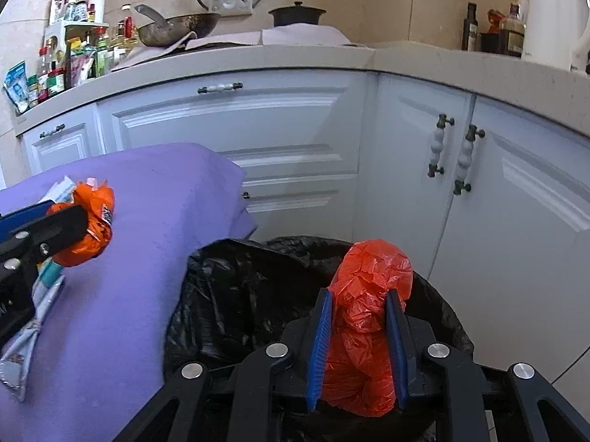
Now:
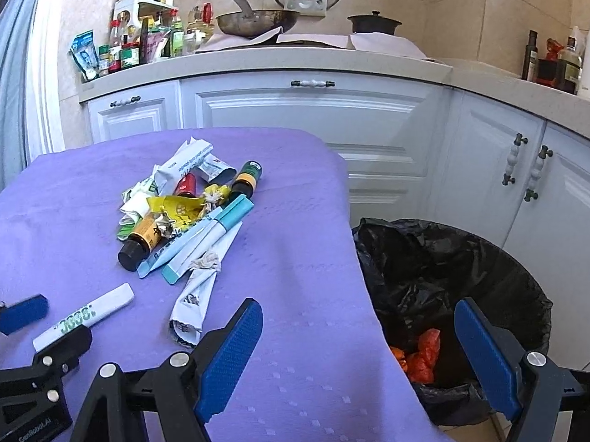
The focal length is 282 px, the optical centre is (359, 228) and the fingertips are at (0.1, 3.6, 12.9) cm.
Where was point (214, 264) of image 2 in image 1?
[34, 324]
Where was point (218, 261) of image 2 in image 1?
[37, 321]
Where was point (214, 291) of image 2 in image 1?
[34, 350]
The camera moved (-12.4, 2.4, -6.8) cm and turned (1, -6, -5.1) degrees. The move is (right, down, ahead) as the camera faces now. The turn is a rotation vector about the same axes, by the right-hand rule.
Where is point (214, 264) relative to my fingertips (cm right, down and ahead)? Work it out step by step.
Same point in image 1: (34, 324)
Lens distortion: too large to triangulate
Depth by eye: about 16.8 cm
Right of the camera: about -9.6 cm
Down from the camera: about 2.4 cm
Offset = (right, down, depth) - fingertips = (-9.6, 2.4, 16.8) - (0.1, 3.6, 12.9) = (-9.7, -1.2, 3.9) cm
Would closing now pinch that exact spot? no
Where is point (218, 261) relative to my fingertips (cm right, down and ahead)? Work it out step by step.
Same point in image 1: (37, 321)
Lens distortion: too large to triangulate
Depth by eye: about 17.2 cm
Right of the camera: about -9.5 cm
Down from the camera: about 2.2 cm
Offset = (right, down, depth) - fingertips = (-9.5, 2.2, 17.2) - (0.1, 3.6, 12.9) = (-9.6, -1.4, 4.3) cm
Would closing now pinch that exact spot? no
